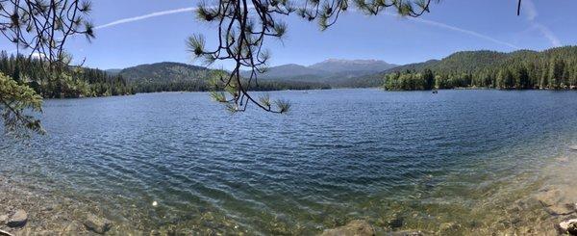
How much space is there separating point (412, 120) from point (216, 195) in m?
34.2

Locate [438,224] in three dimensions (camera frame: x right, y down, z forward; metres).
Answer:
(4.86, 3.47, 12.71)

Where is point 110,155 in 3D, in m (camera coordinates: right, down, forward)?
(-12.11, 2.55, 26.56)

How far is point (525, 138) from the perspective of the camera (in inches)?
1213

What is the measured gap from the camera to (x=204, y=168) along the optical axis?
22109 millimetres

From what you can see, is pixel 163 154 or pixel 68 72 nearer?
pixel 68 72

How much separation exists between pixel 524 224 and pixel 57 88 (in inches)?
539

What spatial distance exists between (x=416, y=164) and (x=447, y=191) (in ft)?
18.4

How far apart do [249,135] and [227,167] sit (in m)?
13.8

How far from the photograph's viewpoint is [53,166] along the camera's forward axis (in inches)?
899

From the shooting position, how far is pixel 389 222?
13.2 m

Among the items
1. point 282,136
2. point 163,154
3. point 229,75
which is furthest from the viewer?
point 282,136

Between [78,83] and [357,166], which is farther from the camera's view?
[357,166]

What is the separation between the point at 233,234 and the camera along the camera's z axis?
12516mm

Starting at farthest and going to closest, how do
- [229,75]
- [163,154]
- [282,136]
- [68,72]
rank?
[282,136] > [163,154] > [68,72] > [229,75]

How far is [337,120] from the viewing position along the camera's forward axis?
49.6 meters

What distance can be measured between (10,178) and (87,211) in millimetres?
8023

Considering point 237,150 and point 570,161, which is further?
point 237,150

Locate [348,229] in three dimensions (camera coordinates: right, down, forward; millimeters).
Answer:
(1908, 3541, 12422)

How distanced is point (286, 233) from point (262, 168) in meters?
9.40

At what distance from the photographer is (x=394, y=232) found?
40.3 ft

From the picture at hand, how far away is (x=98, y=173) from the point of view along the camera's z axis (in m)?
20.9

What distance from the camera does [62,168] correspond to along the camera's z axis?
22375 mm
